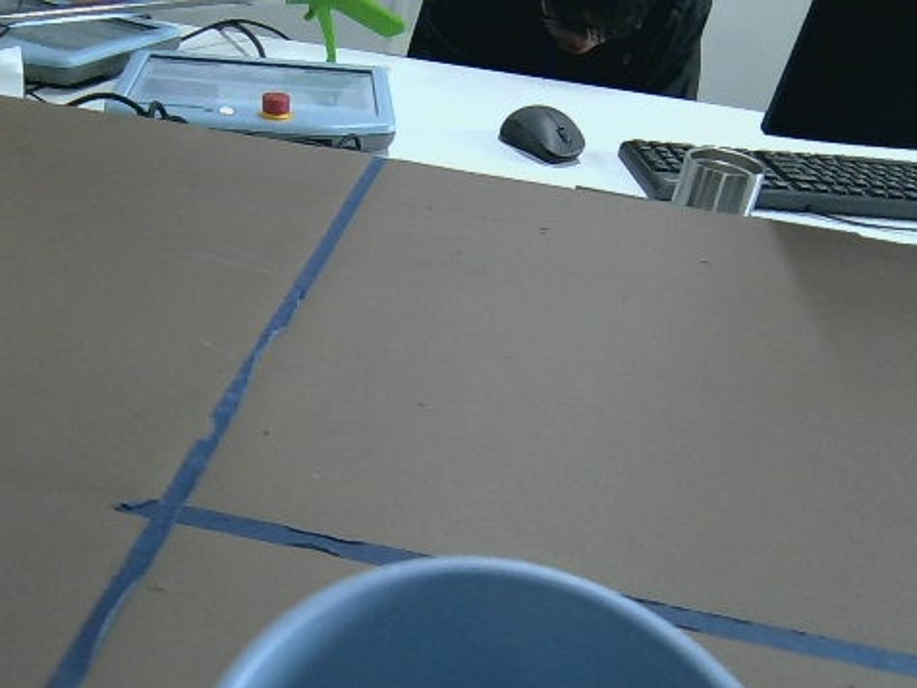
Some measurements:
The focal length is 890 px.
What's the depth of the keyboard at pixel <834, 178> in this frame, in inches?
Around 37.2 in.
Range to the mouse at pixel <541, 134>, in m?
Around 0.964 m.
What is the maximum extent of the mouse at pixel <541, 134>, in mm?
Around 94 mm.
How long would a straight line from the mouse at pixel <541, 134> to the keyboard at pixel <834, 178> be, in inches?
Around 12.3 in.
